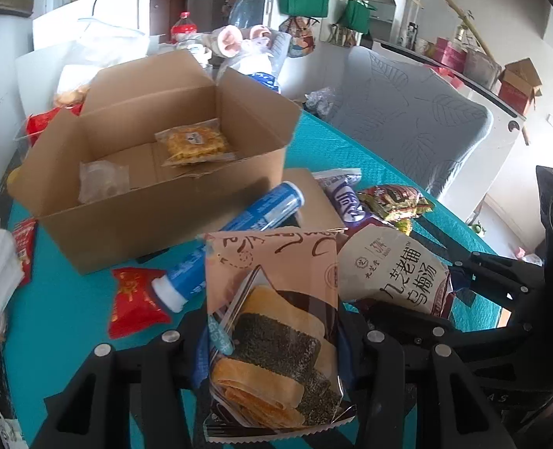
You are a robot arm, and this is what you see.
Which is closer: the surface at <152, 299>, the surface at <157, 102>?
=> the surface at <152, 299>
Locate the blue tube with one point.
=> <255, 219>
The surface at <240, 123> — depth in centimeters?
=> 29.1 cm
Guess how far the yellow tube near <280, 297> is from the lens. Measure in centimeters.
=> yellow tube not visible
